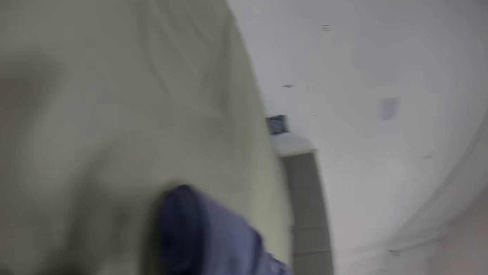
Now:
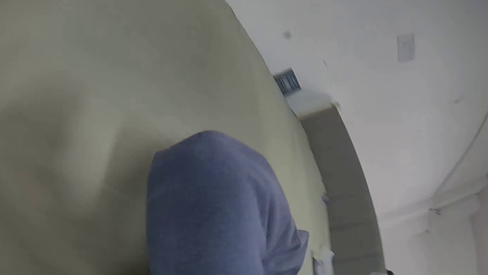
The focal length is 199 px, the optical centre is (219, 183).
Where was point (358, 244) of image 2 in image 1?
[317, 273]
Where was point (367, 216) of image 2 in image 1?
[327, 250]
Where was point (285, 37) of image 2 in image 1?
[286, 87]
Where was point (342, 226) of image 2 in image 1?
[304, 256]
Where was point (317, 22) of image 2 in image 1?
[316, 76]
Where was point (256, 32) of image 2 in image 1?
[261, 75]
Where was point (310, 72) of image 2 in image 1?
[299, 117]
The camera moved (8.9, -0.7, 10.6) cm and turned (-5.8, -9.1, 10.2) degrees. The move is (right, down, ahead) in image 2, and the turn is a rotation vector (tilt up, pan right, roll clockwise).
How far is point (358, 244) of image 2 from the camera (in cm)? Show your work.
In image 1: (317, 273)
Lens distortion: too large to triangulate
Estimated depth ≈ 79.6 cm
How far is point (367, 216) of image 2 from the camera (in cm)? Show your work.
In image 1: (327, 250)
Lens distortion: too large to triangulate
Estimated depth ≈ 82.5 cm
